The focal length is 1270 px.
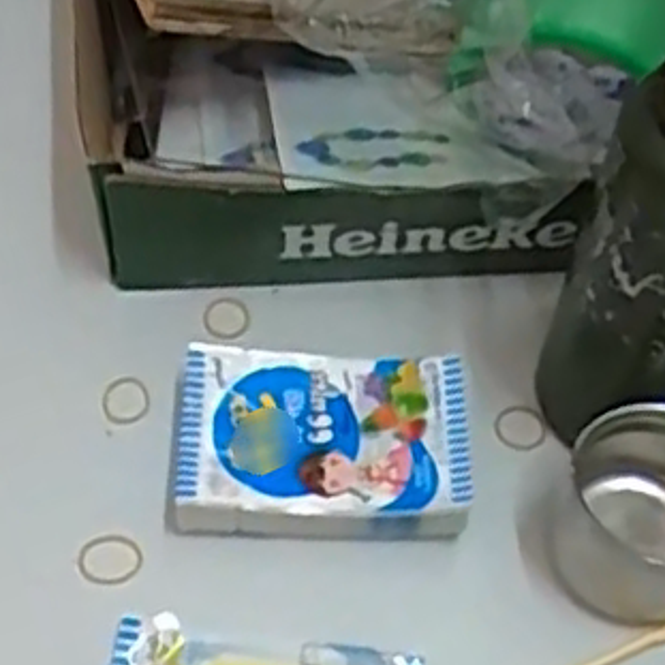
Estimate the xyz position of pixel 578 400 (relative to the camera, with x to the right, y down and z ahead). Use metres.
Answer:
(0.093, 0.026, 0.482)

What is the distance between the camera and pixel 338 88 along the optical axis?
591mm

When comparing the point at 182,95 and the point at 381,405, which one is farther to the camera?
the point at 182,95

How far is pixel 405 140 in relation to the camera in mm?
559

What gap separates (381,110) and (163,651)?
27.0cm

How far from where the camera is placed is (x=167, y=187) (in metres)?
0.482

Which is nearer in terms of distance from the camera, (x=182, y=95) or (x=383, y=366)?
(x=383, y=366)

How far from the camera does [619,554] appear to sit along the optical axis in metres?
0.432

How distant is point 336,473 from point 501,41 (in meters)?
0.163

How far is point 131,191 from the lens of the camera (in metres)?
0.484

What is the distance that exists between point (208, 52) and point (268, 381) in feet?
0.621

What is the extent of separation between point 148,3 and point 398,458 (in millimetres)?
206

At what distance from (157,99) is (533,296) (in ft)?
0.616

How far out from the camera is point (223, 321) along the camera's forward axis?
527mm

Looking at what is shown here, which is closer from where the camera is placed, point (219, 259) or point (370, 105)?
point (219, 259)

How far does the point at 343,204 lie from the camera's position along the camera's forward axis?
0.487 meters

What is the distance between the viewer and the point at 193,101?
575 millimetres

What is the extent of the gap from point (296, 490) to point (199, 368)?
0.201 feet

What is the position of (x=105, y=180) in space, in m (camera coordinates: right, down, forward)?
(-0.086, -0.057, 0.480)

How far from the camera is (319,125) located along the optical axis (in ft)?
1.865

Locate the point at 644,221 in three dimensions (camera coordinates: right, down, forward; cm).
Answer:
(9.9, -3.5, 40.4)
